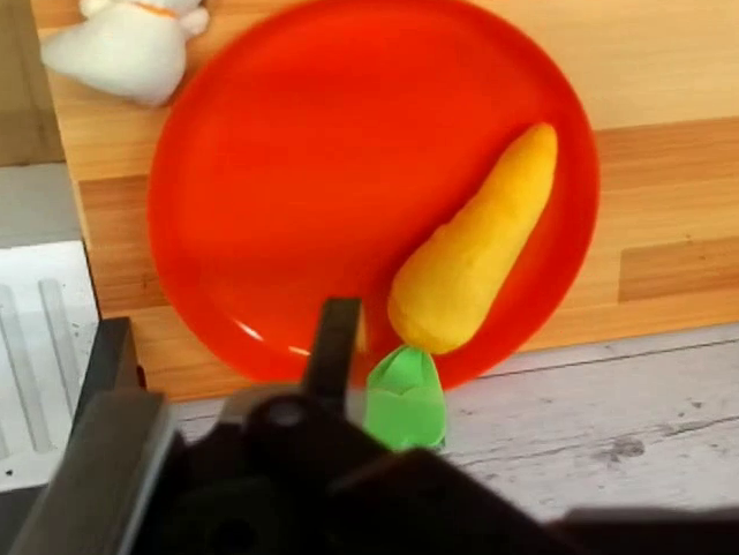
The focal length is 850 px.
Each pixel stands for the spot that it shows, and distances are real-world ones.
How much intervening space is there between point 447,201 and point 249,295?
95mm

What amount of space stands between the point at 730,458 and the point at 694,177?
0.126 metres

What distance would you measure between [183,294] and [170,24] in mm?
110

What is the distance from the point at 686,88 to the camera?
0.354 m

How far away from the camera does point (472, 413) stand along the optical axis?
364mm

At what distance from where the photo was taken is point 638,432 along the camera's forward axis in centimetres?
34.3

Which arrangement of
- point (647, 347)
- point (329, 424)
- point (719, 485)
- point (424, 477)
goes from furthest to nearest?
point (647, 347) > point (719, 485) > point (329, 424) > point (424, 477)

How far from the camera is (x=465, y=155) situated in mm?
356

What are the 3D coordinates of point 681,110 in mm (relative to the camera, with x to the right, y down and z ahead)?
(138, -74, 358)

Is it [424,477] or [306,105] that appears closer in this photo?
[424,477]

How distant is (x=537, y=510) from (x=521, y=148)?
0.472ft

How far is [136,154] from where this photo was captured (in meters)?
0.348

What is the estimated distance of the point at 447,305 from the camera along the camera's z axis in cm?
34.4

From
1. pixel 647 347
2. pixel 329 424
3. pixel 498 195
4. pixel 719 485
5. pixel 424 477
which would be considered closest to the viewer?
pixel 424 477

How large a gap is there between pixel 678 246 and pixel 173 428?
0.322 meters

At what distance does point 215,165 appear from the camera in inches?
13.69

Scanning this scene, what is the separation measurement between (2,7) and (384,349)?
0.235 m

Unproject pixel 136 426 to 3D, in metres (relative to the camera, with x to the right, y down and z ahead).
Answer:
(-0.029, 0.019, 0.111)

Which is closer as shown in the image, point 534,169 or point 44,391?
point 534,169

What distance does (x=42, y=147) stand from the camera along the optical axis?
435 mm

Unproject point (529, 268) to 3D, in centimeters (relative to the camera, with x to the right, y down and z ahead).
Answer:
(7.0, -0.4, 36.5)

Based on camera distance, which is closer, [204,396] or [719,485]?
[719,485]

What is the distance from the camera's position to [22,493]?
15.95 inches
